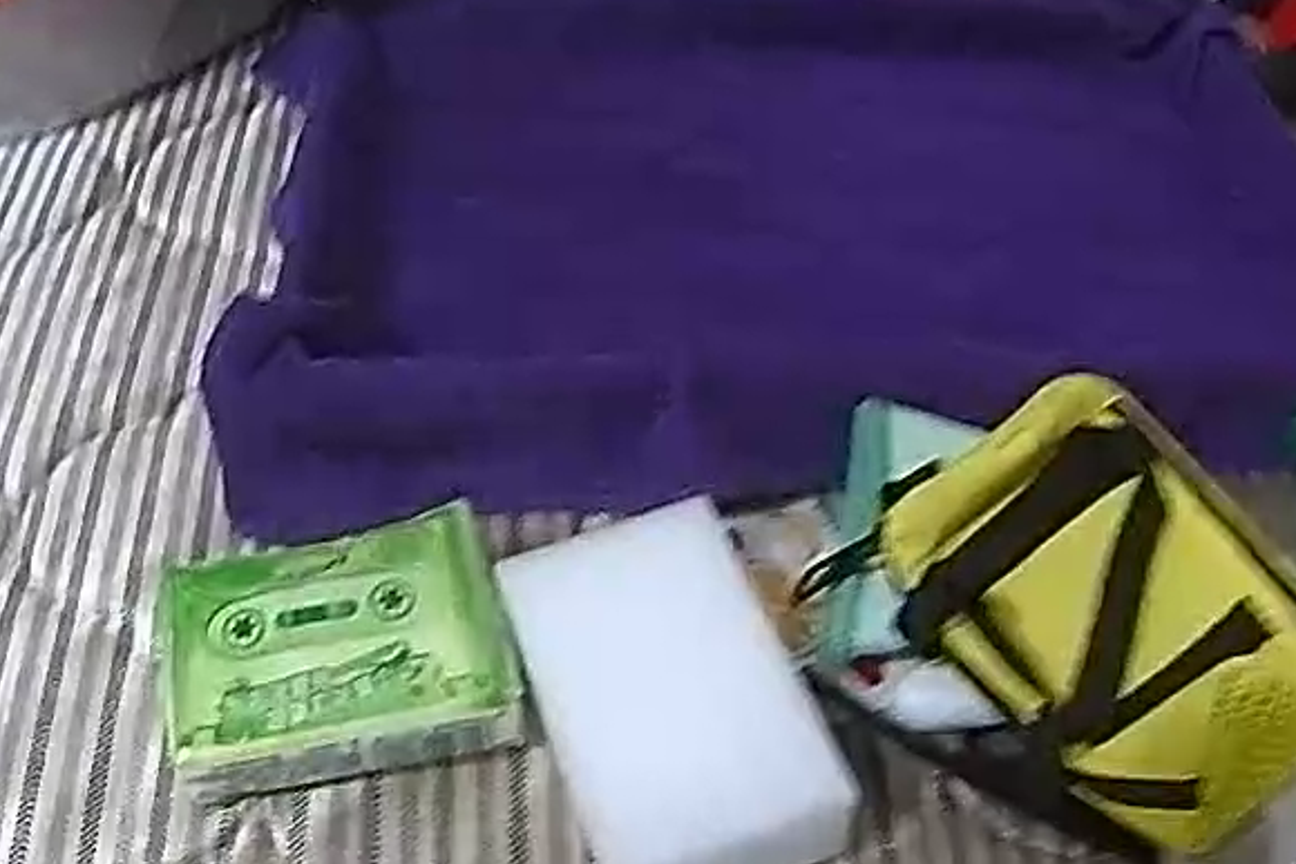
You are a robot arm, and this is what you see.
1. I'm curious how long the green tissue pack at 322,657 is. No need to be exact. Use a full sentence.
Taking its longest dimension, the green tissue pack at 322,657 measures about 8 centimeters.
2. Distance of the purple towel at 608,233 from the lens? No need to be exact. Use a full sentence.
The purple towel at 608,233 sits 41 centimeters from the camera.
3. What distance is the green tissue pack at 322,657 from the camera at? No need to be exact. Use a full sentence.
The picture puts the green tissue pack at 322,657 at a depth of 28 centimeters.
